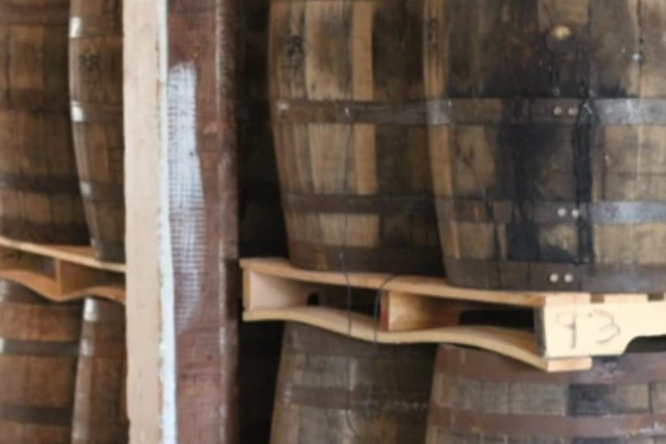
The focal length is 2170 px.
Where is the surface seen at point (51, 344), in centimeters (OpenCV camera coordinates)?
(-88, 39, 681)

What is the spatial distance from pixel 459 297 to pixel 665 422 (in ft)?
1.80

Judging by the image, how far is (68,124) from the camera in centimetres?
695

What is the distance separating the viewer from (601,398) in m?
4.89

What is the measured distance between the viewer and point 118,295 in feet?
20.6

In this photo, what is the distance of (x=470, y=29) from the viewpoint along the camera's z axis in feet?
16.1

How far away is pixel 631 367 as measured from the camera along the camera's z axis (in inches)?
194

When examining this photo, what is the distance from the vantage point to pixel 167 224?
220 inches

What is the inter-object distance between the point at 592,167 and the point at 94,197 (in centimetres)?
201

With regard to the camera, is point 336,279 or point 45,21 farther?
point 45,21

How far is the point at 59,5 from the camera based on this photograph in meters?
6.97

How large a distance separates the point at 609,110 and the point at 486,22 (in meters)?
0.34

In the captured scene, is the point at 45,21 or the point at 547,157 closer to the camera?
the point at 547,157

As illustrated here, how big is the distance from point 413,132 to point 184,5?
71 cm

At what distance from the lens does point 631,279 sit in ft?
15.9

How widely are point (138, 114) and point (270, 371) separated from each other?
2.86 feet

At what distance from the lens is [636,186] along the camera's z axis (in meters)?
4.82

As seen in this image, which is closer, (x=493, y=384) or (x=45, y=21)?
(x=493, y=384)

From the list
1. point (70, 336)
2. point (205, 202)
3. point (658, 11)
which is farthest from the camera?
point (70, 336)

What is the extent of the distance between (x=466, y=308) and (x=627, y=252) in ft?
2.06

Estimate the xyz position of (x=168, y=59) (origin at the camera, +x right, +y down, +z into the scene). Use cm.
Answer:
(-42, -42, 561)

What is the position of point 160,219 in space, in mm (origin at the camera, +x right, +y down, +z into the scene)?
(-443, -6, 5590)

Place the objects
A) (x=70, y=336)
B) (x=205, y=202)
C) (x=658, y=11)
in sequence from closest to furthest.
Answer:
1. (x=658, y=11)
2. (x=205, y=202)
3. (x=70, y=336)
